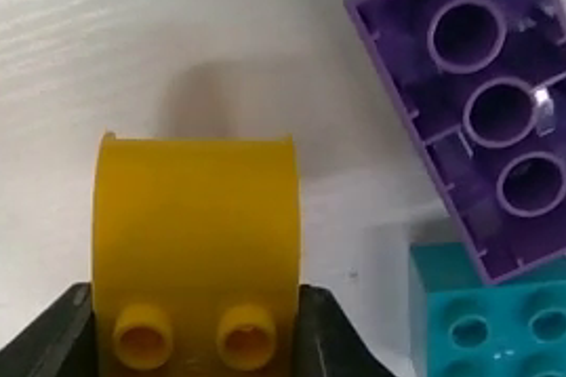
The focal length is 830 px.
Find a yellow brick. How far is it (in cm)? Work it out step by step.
Pixel: (196, 220)
Opposite edges: (93, 299), (297, 299)
Apparent span = 297 - 93 = 204 px
True span ~ 3.2 cm
Distance = focal length * true span / apparent span = 830 * 3.2 / 204 = 13.0 cm
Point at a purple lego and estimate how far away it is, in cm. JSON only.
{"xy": [468, 34], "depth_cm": 14.2}
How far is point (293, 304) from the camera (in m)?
0.129
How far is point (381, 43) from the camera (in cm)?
14.3
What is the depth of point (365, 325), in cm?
19.2
